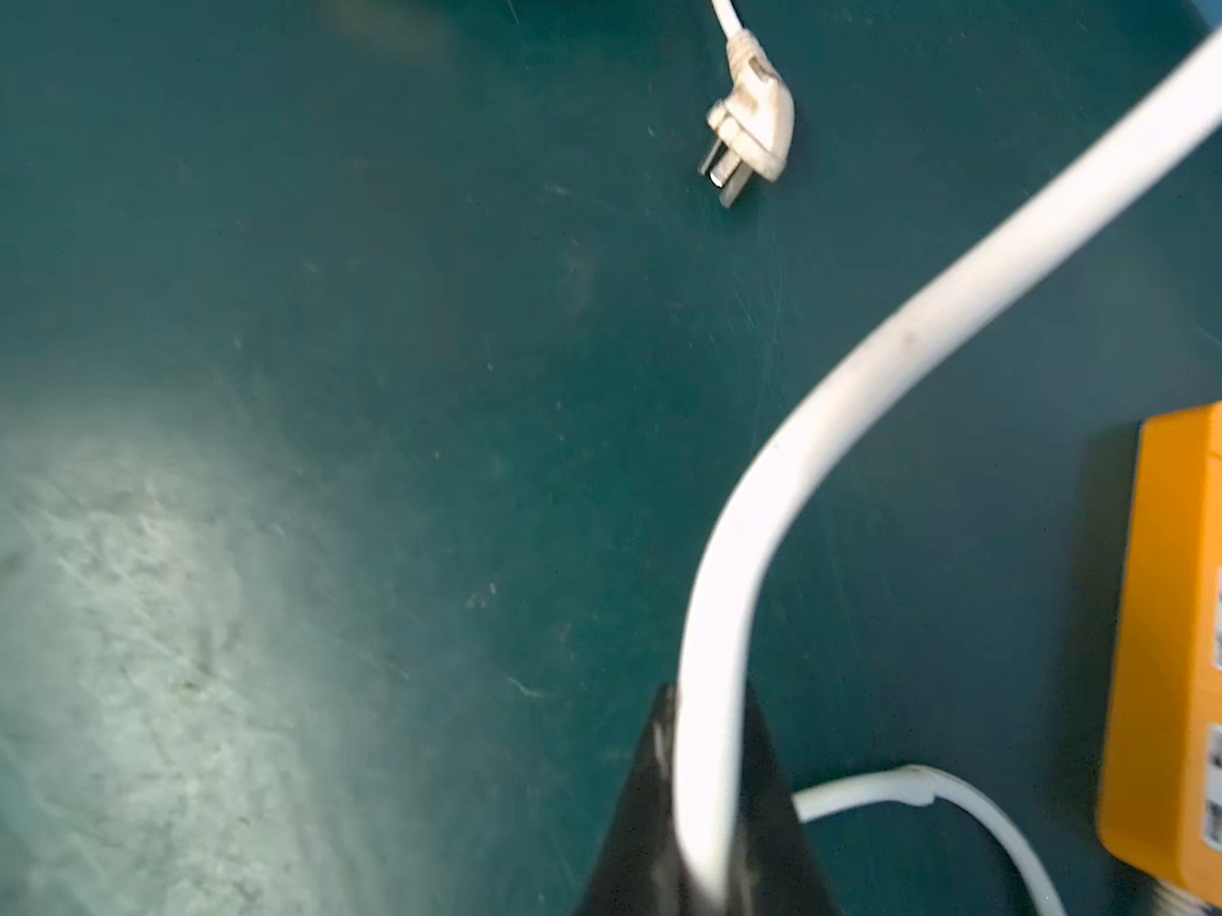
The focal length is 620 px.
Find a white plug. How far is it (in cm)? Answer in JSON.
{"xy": [755, 115], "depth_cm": 23.8}
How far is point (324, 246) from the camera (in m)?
0.218
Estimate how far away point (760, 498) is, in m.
0.078
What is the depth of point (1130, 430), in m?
0.271
